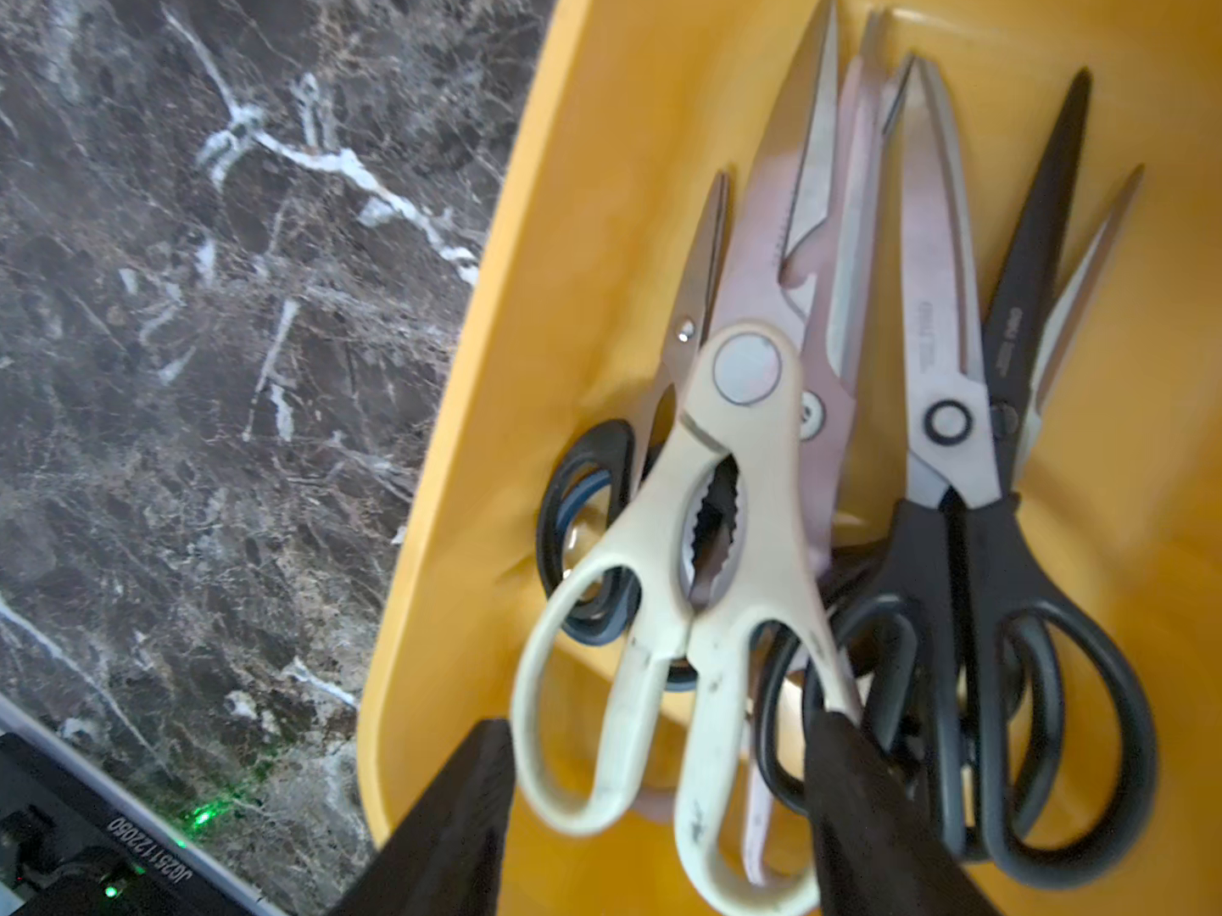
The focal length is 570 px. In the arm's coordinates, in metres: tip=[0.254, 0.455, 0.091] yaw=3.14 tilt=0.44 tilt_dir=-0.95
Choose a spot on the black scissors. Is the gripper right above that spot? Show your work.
Black scissors: pixel (951, 598)
Where the gripper would land: (683, 674)
Error right in the picture ≈ 0.055 m
Error up in the picture ≈ 0.013 m
Picture right, in the arm's axes = (cos(yaw), sin(yaw)) = (cos(3.14), sin(3.14)) = (-1.000, 0.002)
Picture up, in the arm's axes = (-sin(yaw), cos(yaw)) = (-0.002, -1.000)
Move = error right × picture right + error up × picture up = 0.055 × (-1.000, 0.002) + 0.013 × (-0.002, -1.000) = (-0.055, -0.013) m
Target = tip + move = (0.254, 0.455) + (-0.055, -0.013) = (0.199, 0.442) m
Length of the move = √((-0.055)² + (-0.013)²) = 0.057 m
Lined up (within 0.02 m)? 0.057 ≥ 0.02, so no
